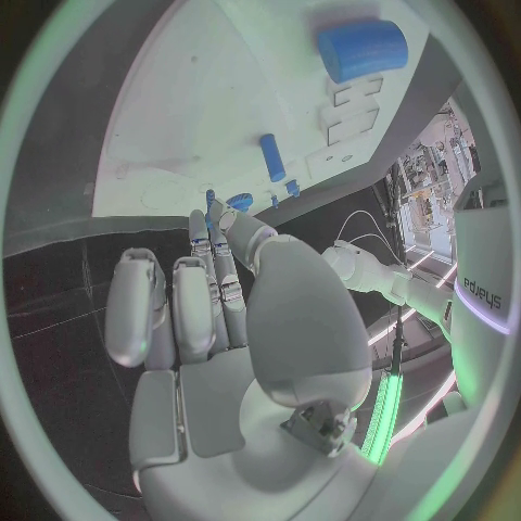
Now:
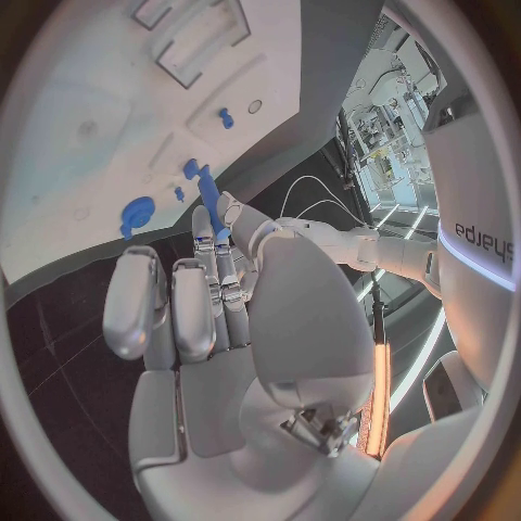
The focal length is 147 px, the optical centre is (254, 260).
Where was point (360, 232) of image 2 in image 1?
[397, 269]
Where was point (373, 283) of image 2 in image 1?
[398, 321]
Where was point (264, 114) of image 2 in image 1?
[348, 162]
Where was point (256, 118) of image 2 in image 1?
[343, 164]
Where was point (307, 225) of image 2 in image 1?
[358, 251]
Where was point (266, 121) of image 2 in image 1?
[347, 164]
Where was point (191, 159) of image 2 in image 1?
[294, 178]
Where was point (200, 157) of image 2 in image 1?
[298, 179]
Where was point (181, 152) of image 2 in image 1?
[292, 172]
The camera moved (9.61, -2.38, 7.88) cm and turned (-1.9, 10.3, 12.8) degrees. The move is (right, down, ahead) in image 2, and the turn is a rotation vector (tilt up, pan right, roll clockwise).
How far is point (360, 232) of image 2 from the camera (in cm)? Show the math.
Match in image 1: (397, 269)
Lens distortion: too large to triangulate
Depth by eye ≈ 36.7 cm
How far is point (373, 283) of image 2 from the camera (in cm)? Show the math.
Match in image 1: (398, 321)
Lens distortion: too large to triangulate
Depth by eye ≈ 53.2 cm
